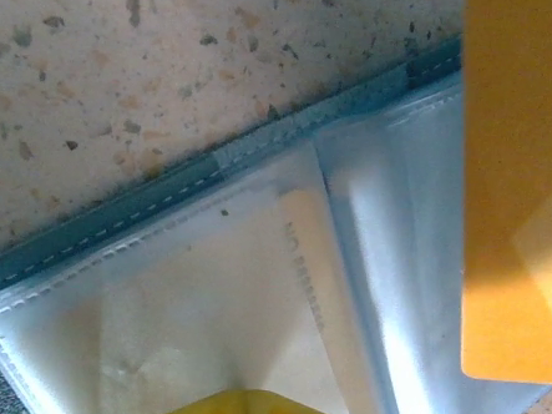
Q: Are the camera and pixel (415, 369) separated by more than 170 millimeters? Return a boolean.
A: false
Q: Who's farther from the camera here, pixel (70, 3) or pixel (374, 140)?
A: pixel (374, 140)
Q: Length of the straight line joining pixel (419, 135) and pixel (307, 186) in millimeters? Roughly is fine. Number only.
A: 26
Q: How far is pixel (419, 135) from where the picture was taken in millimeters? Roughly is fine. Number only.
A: 100
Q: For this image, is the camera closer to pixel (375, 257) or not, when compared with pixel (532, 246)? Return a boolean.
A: false
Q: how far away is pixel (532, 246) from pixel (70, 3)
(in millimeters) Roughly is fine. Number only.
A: 77
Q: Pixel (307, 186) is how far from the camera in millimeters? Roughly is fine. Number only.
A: 93
